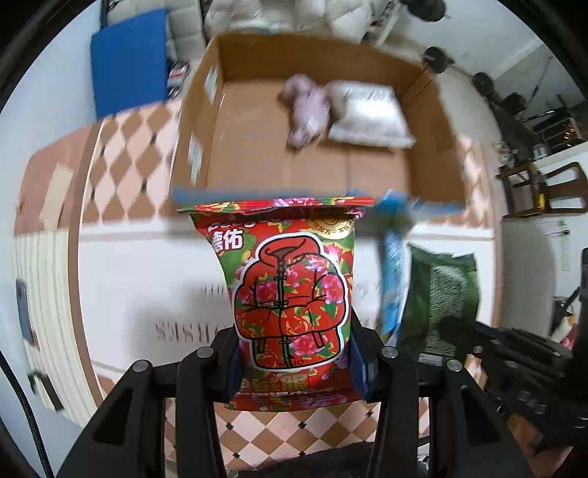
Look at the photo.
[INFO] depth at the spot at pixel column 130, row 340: 10.4 in
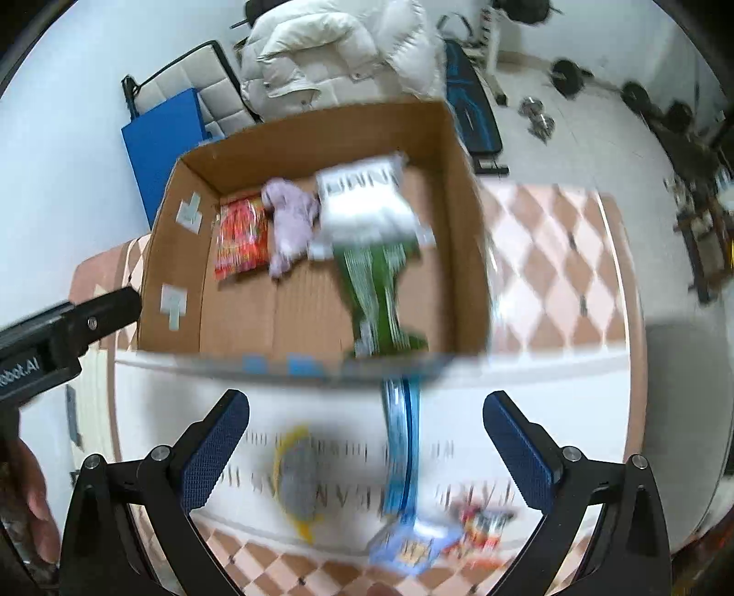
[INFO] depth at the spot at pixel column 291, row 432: 11.9 in
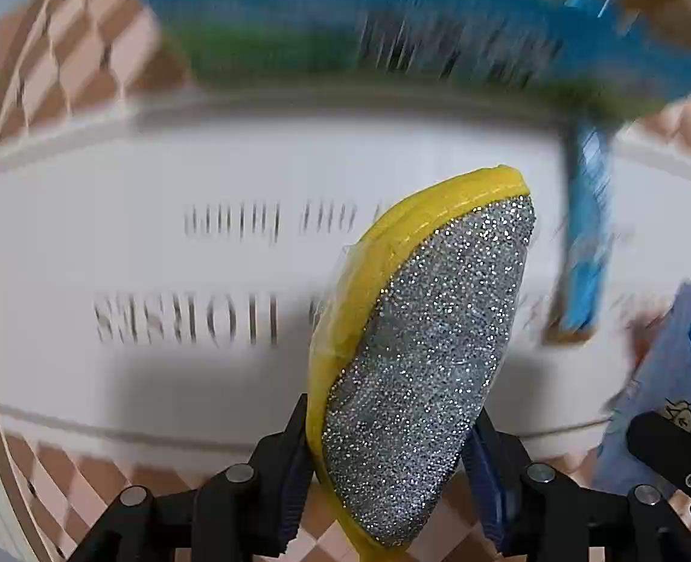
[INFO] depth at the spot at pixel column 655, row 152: 9.3 in
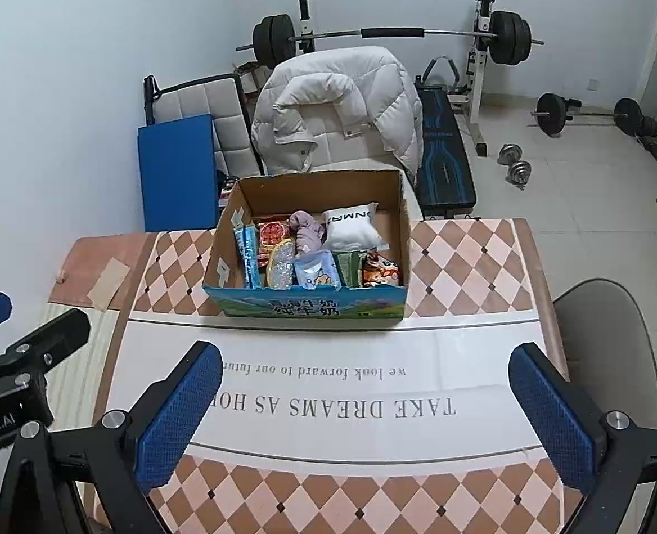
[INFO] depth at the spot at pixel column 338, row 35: 63.0 in
